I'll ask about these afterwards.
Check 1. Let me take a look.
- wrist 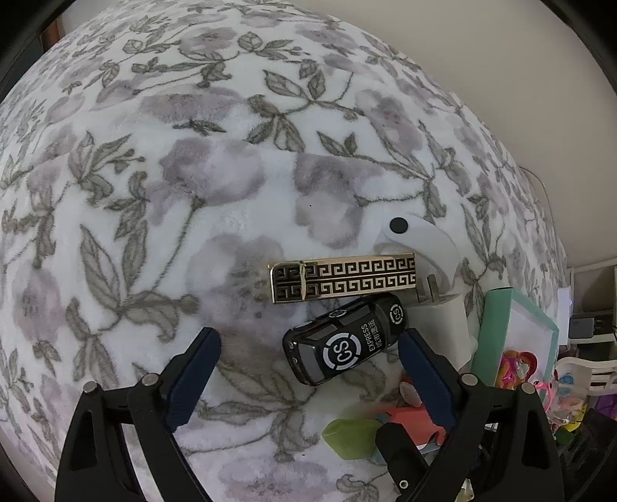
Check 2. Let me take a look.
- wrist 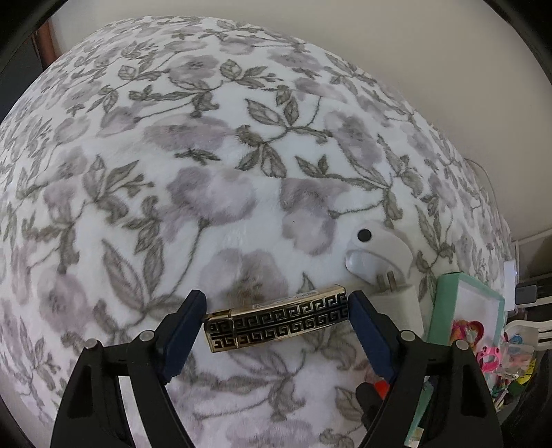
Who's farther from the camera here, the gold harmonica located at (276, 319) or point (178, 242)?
Point (178, 242) is more distant.
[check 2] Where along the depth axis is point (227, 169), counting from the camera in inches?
Around 6.1 inches.
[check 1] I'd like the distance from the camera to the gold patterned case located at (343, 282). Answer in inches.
4.7 inches or so.
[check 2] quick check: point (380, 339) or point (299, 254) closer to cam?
Point (380, 339) is closer to the camera.
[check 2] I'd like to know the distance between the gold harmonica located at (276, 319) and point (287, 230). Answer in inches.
Close to 2.8 inches.
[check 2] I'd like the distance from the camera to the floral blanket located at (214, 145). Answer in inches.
It's roughly 6.2 inches from the lens.
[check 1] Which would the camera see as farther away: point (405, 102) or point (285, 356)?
The farther one is point (405, 102).
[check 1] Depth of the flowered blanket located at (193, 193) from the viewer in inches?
About 4.8 inches.
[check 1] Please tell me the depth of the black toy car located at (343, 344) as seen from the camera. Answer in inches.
4.2 inches or so.
